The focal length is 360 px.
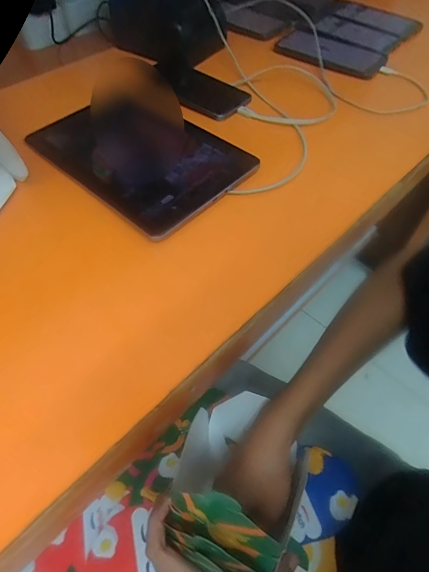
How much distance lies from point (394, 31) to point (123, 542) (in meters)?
0.86

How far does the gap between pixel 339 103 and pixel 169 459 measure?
538 millimetres

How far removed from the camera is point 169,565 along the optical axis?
0.957 ft

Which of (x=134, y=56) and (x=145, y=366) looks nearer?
(x=145, y=366)

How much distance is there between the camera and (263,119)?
1.576 feet

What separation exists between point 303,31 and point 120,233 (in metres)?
0.50

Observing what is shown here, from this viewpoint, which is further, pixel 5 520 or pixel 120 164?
pixel 120 164

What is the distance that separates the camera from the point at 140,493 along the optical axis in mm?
450

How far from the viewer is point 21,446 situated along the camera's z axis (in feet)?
1.15

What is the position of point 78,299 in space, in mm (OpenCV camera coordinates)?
(-148, 15, 392)

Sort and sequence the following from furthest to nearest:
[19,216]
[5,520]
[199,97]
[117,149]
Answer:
[199,97] > [117,149] > [19,216] > [5,520]

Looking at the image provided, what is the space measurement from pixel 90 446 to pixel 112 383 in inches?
2.58

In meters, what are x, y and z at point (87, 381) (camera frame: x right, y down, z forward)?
(-0.138, 0.103, 0.392)

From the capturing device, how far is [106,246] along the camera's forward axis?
38.5 cm

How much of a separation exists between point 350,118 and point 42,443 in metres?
0.57

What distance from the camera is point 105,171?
0.41 m

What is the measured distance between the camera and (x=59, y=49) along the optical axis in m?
0.63

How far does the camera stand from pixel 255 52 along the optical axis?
59.8 cm

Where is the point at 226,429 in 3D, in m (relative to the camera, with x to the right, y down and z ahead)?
(0.013, 0.157, 0.395)

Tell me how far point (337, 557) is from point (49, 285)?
432 mm

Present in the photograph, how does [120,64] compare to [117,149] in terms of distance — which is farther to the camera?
[120,64]

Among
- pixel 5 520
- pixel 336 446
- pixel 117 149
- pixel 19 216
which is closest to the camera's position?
pixel 5 520

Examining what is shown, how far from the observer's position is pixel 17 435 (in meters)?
0.35
